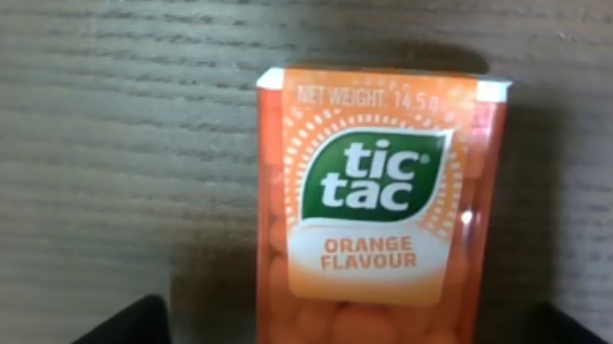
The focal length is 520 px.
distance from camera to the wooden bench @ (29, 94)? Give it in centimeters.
9.9 cm
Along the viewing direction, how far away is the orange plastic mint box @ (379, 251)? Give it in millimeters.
81 mm
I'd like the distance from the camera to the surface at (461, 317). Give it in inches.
3.3 in
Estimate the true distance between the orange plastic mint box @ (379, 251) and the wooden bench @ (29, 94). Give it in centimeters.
7.1 cm
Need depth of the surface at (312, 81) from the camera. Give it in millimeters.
76 mm
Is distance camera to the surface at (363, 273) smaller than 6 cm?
nope
